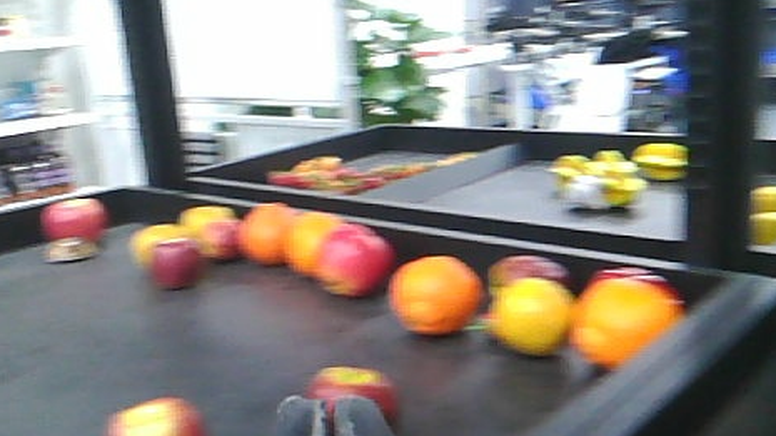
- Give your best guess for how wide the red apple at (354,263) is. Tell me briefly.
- Around 95 mm across.
